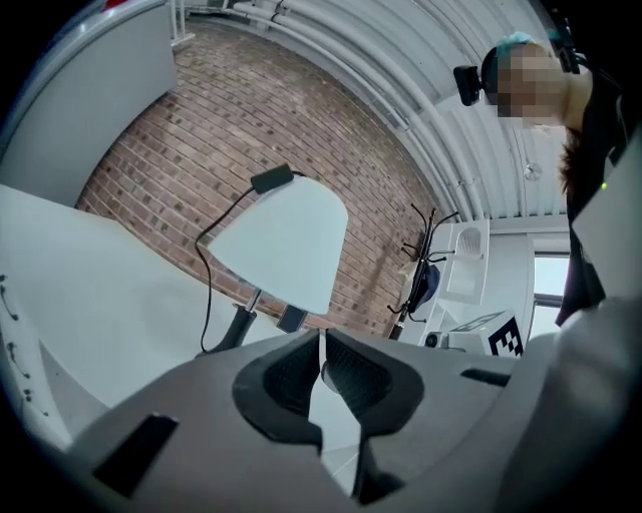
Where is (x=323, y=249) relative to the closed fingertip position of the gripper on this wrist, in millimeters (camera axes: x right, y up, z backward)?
(-6, 59, -87)

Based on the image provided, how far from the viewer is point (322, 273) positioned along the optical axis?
0.634 ft

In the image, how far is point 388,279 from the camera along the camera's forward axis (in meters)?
1.085

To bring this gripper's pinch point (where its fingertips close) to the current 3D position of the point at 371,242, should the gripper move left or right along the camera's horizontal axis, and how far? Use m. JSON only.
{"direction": "right", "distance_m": 0.324}

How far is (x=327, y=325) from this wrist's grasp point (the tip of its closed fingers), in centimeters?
82.6

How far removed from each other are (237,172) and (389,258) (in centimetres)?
110.3

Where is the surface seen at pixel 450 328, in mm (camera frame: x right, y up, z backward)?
(1481, -856, -1337)

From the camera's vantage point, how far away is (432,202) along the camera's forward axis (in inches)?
57.30

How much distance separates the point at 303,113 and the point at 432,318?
176.4 centimetres

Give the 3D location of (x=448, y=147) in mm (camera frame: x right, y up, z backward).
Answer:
(1168, 987, -981)

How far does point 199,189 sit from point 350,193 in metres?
0.822

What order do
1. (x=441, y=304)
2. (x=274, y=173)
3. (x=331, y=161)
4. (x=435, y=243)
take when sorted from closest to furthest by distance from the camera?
(x=274, y=173) → (x=331, y=161) → (x=441, y=304) → (x=435, y=243)

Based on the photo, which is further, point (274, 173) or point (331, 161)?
point (331, 161)

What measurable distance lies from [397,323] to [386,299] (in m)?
0.406

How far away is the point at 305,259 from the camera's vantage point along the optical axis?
0.178m

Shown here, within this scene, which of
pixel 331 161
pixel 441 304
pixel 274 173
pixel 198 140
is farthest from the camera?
pixel 441 304

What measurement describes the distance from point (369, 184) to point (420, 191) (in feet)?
2.514

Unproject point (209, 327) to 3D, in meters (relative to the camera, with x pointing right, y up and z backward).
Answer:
(-0.293, -0.190, -0.317)

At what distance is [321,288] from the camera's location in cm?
19.0

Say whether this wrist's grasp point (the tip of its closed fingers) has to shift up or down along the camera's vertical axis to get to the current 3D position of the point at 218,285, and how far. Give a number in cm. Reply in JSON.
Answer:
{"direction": "down", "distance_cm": 8.4}

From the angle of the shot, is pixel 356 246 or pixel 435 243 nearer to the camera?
pixel 356 246

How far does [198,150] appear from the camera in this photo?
51.7 centimetres

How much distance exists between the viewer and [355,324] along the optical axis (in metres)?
0.947

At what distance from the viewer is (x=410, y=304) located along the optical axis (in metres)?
0.683

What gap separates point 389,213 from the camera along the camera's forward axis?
3.548 ft

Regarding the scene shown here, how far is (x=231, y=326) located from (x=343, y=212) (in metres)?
0.263
